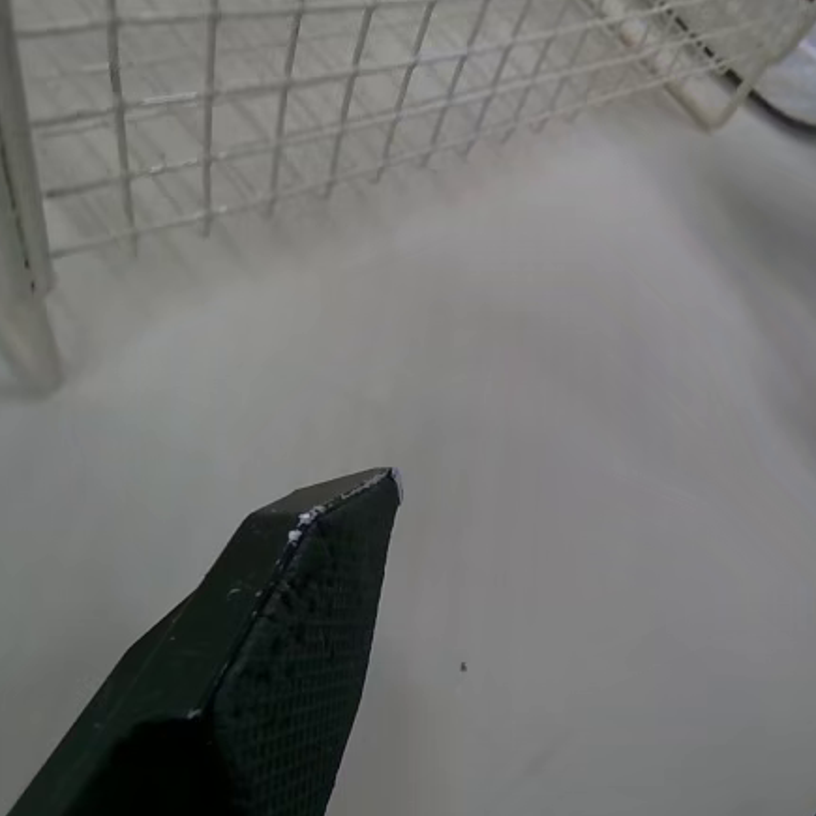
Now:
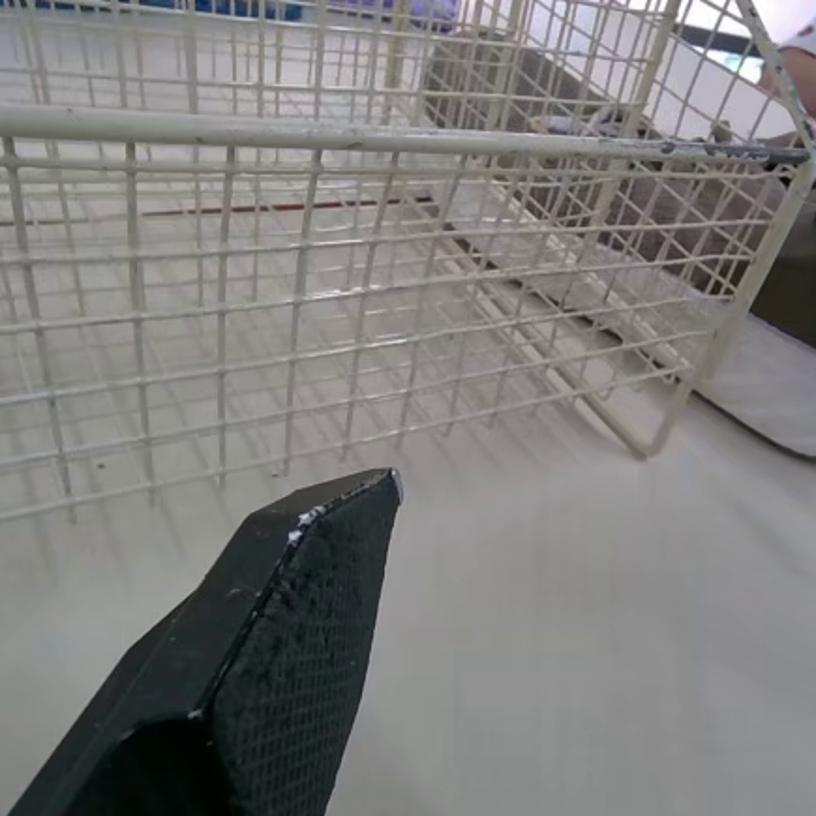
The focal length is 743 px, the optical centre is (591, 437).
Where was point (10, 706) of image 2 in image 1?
[214, 204]
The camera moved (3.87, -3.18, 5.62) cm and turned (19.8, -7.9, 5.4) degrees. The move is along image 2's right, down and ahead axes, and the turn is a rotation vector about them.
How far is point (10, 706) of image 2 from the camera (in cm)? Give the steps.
Same point in image 1: (214, 204)
Lens distortion: too large to triangulate
Estimated depth ≈ 12.8 cm
